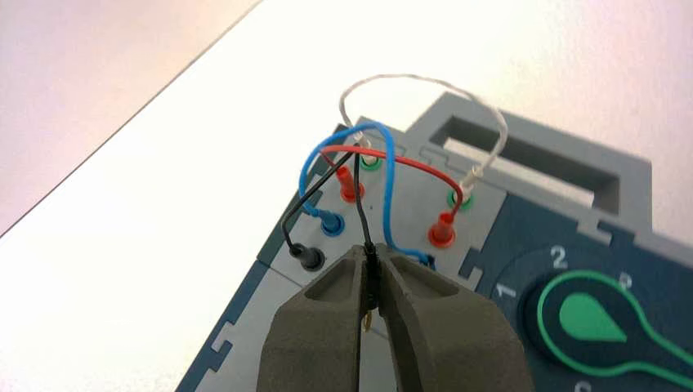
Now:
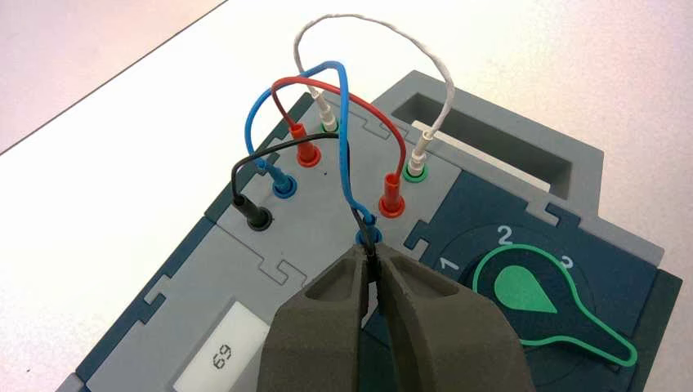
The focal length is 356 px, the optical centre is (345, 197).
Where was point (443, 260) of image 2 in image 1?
[499, 288]
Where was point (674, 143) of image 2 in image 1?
out of view
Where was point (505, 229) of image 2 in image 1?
[558, 252]
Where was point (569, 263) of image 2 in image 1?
[628, 282]
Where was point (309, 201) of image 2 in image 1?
[358, 237]
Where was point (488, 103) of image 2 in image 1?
[526, 120]
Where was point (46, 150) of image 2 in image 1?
[83, 193]
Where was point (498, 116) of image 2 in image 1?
[537, 133]
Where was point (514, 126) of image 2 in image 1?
[555, 142]
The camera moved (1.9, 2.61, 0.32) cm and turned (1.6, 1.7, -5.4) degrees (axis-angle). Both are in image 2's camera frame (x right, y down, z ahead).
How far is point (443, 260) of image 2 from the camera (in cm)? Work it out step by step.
In image 1: (499, 288)
Lens distortion: small
Corrected for the turn = (499, 288) rotated by (-1.6, -1.7, 5.4) degrees = (478, 311)
Parallax in y = 311 − 260 = 51 px
Pixels from centre = 311 − 197 = 114 px
Depth = (focal length × move down − pixels from centre × move ahead) / parallax = (356 × 2.61 − 114 × 0.32) / 51 = (929.16 − 36.48) / 51 = 892.68 / 51 = 17.5 cm
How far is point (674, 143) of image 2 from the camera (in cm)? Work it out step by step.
In image 1: out of view, so can't triangulate
Depth ≈ 27.4 cm
